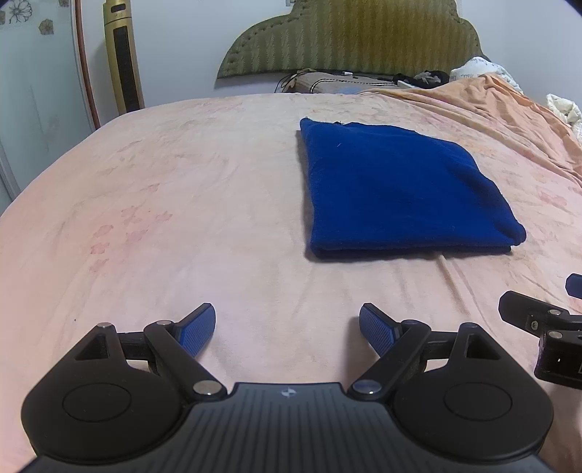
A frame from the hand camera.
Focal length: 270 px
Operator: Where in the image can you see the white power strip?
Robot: not in this picture
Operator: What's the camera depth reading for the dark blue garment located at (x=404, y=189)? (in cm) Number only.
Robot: 24
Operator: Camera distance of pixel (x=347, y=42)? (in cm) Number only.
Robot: 117
